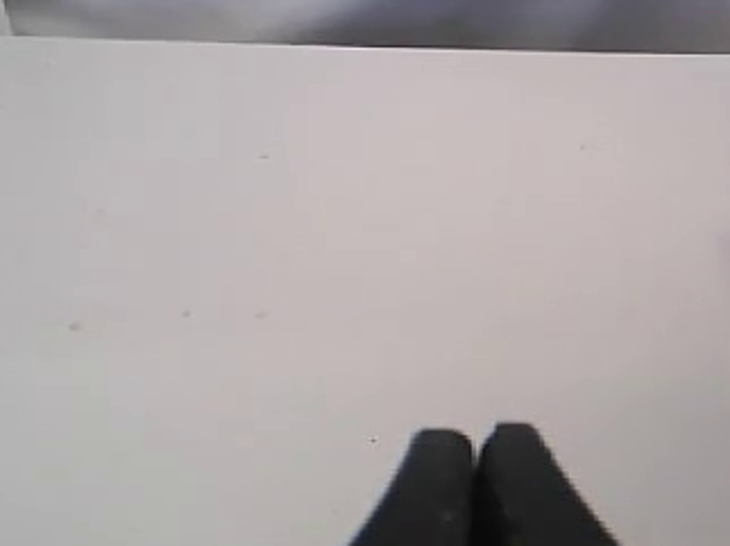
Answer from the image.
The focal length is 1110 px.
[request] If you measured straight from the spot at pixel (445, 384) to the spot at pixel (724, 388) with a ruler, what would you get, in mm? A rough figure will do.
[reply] 106 mm
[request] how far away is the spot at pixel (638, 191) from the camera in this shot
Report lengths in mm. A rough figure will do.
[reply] 540 mm
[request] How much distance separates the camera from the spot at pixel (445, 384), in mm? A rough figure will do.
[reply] 423 mm
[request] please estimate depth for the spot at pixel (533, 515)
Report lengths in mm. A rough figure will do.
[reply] 94 mm
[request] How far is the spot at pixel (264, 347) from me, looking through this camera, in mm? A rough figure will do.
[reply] 446 mm
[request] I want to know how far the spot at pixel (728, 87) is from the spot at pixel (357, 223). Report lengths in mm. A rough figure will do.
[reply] 262 mm
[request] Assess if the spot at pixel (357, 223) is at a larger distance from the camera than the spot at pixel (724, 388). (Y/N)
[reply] Y
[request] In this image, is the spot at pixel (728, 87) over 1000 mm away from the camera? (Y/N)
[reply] N
